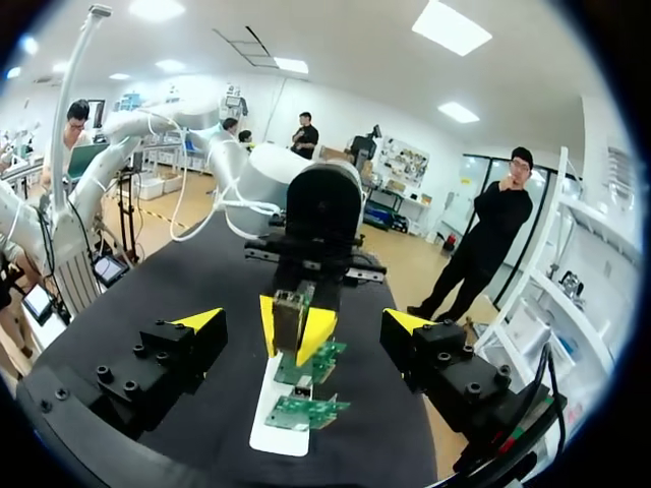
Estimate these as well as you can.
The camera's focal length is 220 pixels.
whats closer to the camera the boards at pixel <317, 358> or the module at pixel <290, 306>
Of the boards at pixel <317, 358> and the module at pixel <290, 306>, nearest the camera position is the module.
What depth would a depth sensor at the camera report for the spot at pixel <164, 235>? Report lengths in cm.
The spot at pixel <164, 235> sits 177.9cm from the camera.
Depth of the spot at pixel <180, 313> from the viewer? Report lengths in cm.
The photo places the spot at pixel <180, 313> at a depth of 34.1cm.
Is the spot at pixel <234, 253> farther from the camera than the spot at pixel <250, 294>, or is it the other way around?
Between the spot at pixel <250, 294> and the spot at pixel <234, 253>, the one that lies farther from the camera is the spot at pixel <234, 253>.
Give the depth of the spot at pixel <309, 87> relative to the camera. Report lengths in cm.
The depth of the spot at pixel <309, 87> is 377.7cm.
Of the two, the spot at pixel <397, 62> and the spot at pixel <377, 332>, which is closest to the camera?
Out of the spot at pixel <397, 62> and the spot at pixel <377, 332>, closest to the camera is the spot at pixel <377, 332>.
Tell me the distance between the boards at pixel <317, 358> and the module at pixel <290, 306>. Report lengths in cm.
The straight-line distance between the boards at pixel <317, 358> and the module at pixel <290, 306> is 15.8cm.
